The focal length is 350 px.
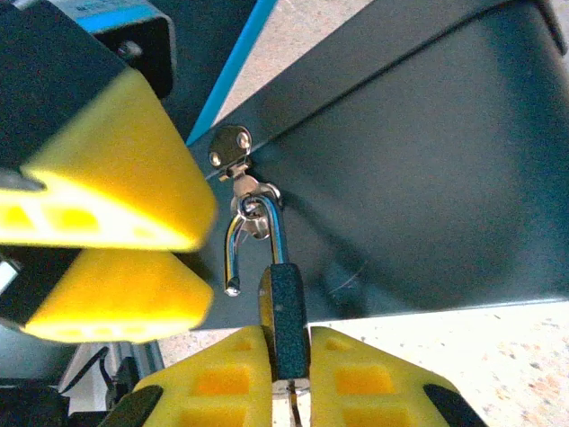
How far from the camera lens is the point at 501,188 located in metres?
0.08

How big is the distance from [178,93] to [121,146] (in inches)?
21.46

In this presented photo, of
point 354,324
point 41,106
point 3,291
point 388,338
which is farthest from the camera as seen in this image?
point 354,324

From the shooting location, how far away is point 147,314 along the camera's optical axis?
13.1 cm

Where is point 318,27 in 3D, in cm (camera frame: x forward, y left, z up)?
(37.9, -3.7, 20.1)

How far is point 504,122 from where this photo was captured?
75mm

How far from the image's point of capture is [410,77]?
0.09 m

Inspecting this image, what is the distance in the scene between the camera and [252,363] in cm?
7.1

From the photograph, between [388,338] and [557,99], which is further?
[388,338]

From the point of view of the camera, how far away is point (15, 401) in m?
0.31

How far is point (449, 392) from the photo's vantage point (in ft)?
0.20

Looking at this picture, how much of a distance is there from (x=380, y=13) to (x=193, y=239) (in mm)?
72

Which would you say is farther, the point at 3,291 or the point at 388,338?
the point at 388,338

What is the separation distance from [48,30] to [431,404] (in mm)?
108

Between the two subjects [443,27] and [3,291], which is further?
[3,291]

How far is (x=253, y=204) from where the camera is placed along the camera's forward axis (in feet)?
0.37

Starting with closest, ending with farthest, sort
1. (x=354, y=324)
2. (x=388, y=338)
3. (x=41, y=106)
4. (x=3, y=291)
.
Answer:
(x=41, y=106) → (x=3, y=291) → (x=388, y=338) → (x=354, y=324)

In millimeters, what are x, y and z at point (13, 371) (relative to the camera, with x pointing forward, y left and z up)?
(610, 474, -277)

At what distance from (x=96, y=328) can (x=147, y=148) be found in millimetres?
86

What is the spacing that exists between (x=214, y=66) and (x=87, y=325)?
53.6cm

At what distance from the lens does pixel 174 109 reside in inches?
22.65

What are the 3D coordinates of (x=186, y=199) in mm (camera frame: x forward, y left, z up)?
(85, 24, 3)

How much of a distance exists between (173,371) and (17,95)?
6.2 cm
